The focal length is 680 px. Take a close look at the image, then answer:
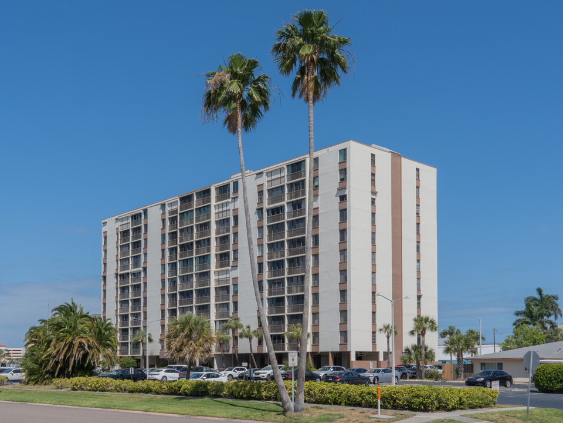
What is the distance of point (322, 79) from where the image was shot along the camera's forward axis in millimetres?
36347

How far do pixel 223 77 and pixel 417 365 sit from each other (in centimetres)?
5312

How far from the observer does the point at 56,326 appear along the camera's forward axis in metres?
64.3

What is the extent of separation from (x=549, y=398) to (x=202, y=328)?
25120 mm

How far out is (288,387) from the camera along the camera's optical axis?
3966 centimetres

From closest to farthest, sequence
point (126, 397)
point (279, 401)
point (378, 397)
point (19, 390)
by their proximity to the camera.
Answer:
point (378, 397) < point (279, 401) < point (126, 397) < point (19, 390)

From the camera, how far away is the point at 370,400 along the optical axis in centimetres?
3498

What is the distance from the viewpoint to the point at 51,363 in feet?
204

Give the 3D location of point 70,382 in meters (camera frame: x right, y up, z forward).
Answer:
(-18.11, -14.59, 57.94)

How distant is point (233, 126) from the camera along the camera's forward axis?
125 feet

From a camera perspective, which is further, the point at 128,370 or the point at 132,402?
the point at 128,370

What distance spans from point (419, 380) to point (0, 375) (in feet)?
155

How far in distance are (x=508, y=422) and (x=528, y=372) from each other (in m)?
2.52

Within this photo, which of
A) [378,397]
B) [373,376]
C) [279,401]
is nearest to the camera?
[378,397]

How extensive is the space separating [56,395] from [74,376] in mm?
13719

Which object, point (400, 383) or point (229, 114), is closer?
point (229, 114)

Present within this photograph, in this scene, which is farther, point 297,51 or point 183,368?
point 183,368

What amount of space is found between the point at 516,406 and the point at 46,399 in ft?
100

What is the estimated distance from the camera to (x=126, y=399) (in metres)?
43.4

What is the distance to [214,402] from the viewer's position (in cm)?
3946

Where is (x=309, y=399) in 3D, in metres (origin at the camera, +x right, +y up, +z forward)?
(1.57, -10.36, 37.44)

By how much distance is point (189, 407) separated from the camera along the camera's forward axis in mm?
36805

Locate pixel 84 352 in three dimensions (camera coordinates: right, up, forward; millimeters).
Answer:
(-18196, -12983, 62563)
